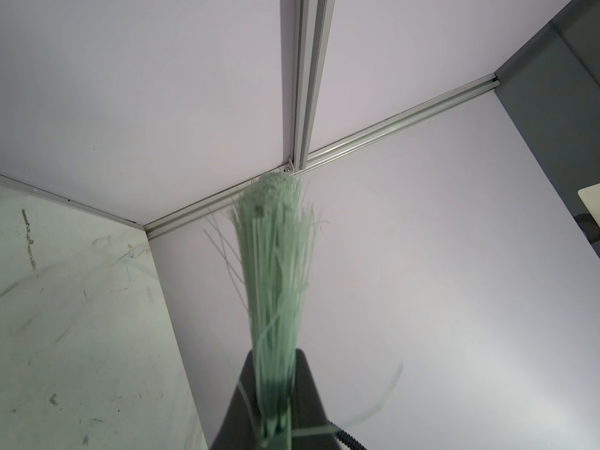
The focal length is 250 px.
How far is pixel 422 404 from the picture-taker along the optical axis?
1.948 ft

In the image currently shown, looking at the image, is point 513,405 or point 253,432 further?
point 513,405

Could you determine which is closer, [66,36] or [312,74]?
[66,36]

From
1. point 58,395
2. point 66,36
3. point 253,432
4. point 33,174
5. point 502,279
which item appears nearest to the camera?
point 253,432

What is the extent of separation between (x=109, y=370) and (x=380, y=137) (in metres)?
0.704

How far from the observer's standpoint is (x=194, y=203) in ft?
1.967

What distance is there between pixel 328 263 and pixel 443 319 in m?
0.288

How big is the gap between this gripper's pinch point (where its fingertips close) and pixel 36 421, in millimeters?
281

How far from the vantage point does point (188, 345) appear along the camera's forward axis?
57.8 centimetres

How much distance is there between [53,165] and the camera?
0.299 meters

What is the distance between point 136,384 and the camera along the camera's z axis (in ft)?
1.138

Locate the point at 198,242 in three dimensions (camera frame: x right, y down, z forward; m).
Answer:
(-0.256, 0.041, 0.615)

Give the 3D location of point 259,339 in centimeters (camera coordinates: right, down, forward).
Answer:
(-1.2, 3.1, 7.4)

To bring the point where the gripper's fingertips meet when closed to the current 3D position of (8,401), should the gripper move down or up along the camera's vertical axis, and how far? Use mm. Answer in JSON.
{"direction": "down", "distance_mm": 90}

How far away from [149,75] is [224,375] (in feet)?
1.875

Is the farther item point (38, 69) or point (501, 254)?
point (501, 254)

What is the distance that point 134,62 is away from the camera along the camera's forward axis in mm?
237

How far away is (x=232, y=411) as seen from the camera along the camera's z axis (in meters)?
0.064

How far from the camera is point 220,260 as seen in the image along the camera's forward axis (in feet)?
2.009

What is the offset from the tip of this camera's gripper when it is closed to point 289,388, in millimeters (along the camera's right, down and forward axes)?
(6, -5, -20)

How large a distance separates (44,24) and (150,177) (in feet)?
0.860

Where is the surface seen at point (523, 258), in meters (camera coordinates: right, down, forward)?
(0.527, 0.073, 0.656)

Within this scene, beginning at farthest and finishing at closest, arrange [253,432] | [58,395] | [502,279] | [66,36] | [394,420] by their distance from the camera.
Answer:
[502,279], [394,420], [58,395], [66,36], [253,432]

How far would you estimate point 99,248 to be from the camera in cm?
37.1

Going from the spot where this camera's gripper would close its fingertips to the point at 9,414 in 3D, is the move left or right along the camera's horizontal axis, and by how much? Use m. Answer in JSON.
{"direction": "left", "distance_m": 0.233}

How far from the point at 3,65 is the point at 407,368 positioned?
0.772 metres

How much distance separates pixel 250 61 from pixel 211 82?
0.177 feet
